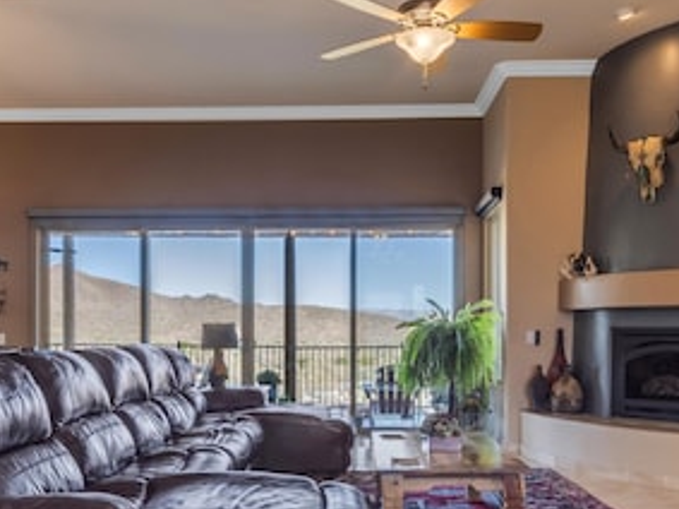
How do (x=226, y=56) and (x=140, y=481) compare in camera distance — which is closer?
(x=140, y=481)

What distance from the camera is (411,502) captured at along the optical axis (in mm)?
4524

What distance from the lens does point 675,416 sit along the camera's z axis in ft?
17.6

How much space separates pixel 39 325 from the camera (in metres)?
7.57

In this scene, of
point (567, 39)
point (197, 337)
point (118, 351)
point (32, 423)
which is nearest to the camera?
point (32, 423)

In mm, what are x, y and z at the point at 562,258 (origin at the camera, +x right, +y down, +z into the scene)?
(1891, 49, 6362)

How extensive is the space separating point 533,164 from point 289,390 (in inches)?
128

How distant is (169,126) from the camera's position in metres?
7.77

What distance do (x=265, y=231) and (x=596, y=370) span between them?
3.51 metres

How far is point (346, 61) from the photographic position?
20.8 ft

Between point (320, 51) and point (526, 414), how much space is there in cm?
340

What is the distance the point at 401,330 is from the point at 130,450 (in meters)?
4.33

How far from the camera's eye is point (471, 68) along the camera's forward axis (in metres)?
6.56

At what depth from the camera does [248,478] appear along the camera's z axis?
2.89 metres

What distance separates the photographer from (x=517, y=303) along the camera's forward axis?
20.7 feet

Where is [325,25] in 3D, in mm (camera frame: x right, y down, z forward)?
(-104, -1634, 5628)

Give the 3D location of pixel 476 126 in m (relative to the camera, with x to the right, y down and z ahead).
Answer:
(1.37, -1.25, 7.65)

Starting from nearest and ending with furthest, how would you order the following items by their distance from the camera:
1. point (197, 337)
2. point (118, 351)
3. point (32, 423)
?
point (32, 423)
point (118, 351)
point (197, 337)

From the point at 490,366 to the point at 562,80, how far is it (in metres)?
2.49

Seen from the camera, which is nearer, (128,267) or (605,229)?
(605,229)

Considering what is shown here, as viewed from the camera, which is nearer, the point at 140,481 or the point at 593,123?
the point at 140,481

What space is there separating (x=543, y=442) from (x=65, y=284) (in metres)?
4.98

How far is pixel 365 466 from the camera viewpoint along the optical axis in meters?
3.56
